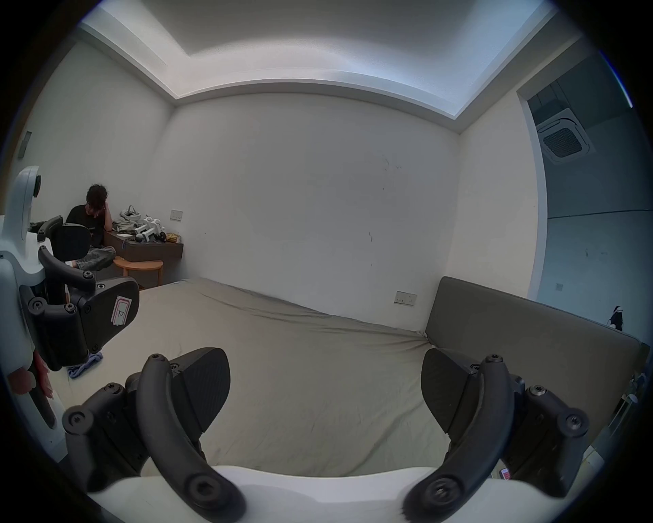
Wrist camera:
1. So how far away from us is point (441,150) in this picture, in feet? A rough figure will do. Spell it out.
four feet
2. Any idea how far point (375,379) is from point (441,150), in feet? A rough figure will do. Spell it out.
six feet
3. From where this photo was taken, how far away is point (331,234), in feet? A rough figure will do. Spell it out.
five feet
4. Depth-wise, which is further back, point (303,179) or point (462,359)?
point (303,179)
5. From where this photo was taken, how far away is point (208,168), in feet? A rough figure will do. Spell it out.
five feet
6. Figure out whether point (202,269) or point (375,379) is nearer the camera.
point (375,379)
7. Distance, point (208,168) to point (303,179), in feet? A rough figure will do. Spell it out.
three feet
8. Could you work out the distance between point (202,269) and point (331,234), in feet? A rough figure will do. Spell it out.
four feet
